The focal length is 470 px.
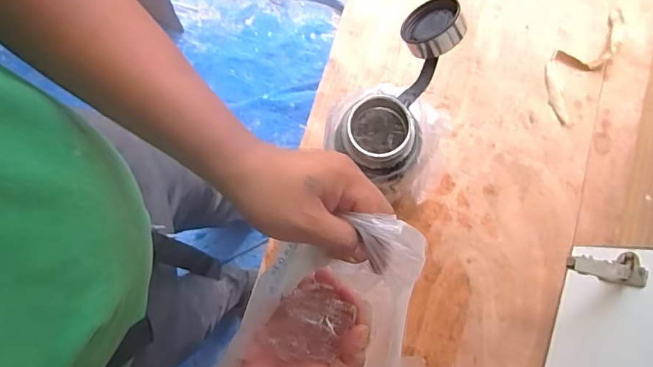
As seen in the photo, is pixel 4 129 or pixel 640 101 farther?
pixel 640 101

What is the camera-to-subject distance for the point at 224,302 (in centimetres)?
108.4

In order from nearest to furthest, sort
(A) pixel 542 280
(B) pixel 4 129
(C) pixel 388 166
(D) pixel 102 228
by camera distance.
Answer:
(B) pixel 4 129, (D) pixel 102 228, (C) pixel 388 166, (A) pixel 542 280

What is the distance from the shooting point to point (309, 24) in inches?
53.96

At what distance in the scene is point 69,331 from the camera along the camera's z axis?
298 mm

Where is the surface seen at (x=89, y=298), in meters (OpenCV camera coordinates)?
(-0.156, 0.076, 0.315)

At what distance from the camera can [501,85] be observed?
2.193 ft

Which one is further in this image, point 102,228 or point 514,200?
point 514,200

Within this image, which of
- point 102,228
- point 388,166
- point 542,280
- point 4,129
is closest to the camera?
point 4,129

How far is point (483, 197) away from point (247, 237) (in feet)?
2.565

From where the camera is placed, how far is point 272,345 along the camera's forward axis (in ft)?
1.375

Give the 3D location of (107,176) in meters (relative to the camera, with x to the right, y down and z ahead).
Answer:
(-0.162, -0.006, 0.354)

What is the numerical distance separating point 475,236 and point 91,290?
0.481 m

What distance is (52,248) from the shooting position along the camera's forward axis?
0.952ft

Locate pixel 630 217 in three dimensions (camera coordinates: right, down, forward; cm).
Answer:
(41.7, 4.7, 62.3)

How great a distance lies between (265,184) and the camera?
310 millimetres

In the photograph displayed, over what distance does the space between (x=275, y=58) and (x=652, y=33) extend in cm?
95.7

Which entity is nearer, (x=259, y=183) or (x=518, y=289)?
(x=259, y=183)

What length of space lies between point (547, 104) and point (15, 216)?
637mm

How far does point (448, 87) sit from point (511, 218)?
0.207 m

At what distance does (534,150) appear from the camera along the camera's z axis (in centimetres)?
64.5

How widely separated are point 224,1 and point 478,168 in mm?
1066

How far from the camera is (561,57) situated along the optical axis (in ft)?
2.201
